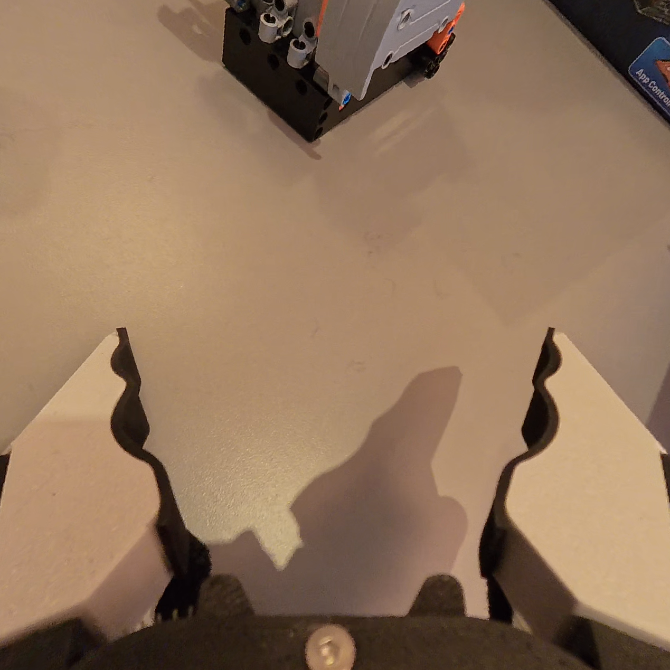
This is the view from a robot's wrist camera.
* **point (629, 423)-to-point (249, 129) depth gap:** 4.4 inches
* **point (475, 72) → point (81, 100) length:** 8.6 inches
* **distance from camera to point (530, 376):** 7.6 inches
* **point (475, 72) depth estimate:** 10.5 inches
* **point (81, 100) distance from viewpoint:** 7.0 inches
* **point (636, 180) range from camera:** 10.9 inches
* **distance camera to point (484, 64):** 10.8 inches
